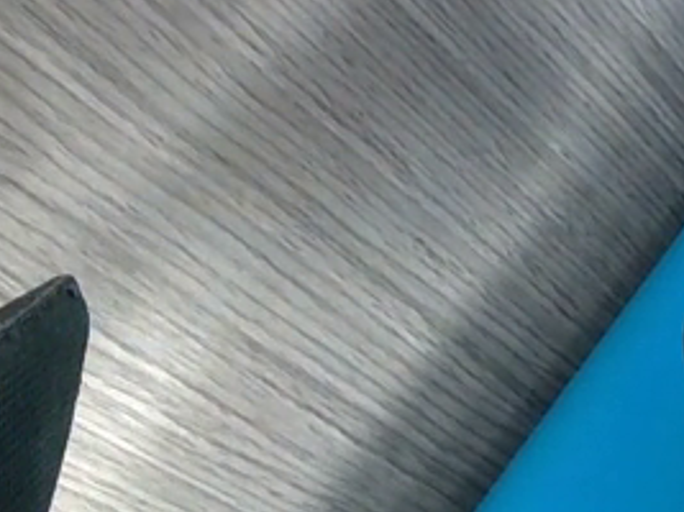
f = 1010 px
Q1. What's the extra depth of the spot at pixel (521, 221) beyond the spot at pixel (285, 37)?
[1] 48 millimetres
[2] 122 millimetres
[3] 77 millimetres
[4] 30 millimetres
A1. [4] 30 millimetres

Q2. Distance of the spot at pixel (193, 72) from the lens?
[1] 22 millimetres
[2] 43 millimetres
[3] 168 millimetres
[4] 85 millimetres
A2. [3] 168 millimetres

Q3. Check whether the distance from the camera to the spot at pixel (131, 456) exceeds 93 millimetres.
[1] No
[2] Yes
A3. [2] Yes

